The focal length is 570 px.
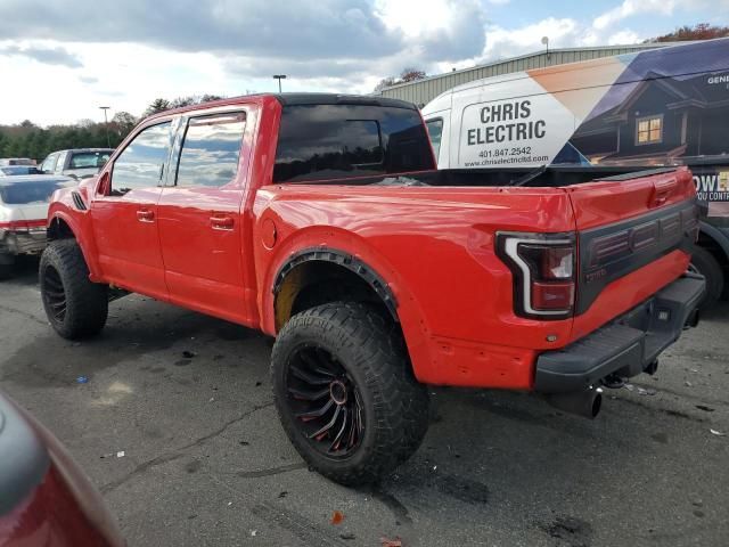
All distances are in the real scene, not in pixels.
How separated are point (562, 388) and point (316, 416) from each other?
1.30 m

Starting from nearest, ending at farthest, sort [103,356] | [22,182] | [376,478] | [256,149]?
[376,478] < [256,149] < [103,356] < [22,182]

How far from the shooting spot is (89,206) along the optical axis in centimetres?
472

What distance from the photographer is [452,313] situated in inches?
91.4

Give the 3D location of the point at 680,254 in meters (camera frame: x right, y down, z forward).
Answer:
(1.77, -0.11, 3.21)

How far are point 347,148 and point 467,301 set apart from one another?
6.25ft

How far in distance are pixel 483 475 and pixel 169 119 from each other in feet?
10.3

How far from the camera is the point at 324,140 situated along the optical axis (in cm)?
366

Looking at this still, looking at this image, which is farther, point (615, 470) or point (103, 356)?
point (103, 356)

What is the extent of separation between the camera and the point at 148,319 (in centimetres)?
589

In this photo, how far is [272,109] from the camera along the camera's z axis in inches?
131

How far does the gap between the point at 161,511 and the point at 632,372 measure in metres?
2.23

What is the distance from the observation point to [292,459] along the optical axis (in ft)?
10.3

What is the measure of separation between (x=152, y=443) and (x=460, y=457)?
1.78m

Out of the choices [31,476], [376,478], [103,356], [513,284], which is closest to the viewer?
[31,476]

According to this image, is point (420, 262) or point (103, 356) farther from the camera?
point (103, 356)

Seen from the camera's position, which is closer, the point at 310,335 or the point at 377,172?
the point at 310,335

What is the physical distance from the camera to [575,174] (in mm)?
3846

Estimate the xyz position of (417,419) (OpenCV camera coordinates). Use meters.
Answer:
(0.24, 0.66, 2.59)

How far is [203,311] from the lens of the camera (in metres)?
3.82

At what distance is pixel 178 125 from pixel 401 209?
2213 mm

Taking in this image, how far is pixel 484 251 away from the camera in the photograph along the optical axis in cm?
219

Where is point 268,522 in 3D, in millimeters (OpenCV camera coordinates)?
(-436, 1128, 2604)
